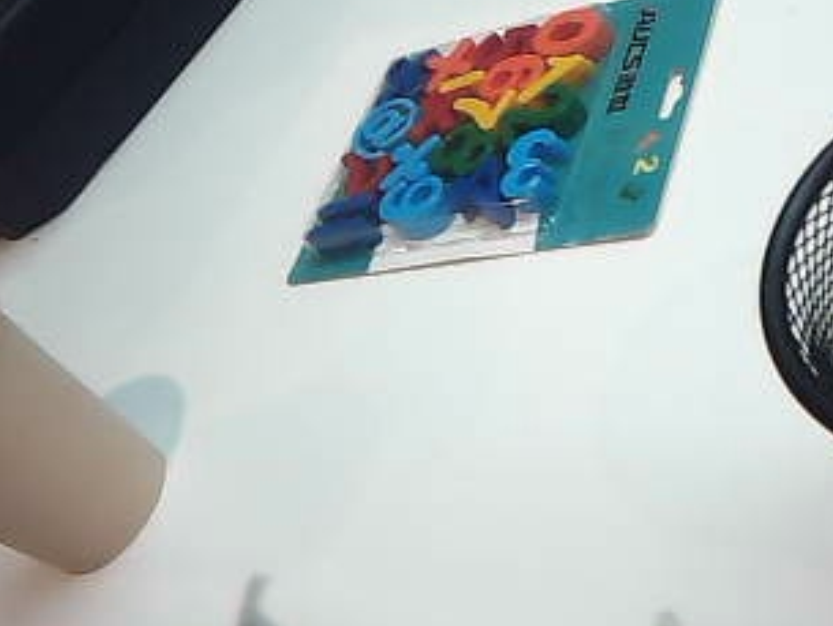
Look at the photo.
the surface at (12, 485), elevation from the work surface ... 54 millimetres
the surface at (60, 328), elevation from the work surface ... 0 millimetres
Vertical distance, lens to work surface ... 269 millimetres
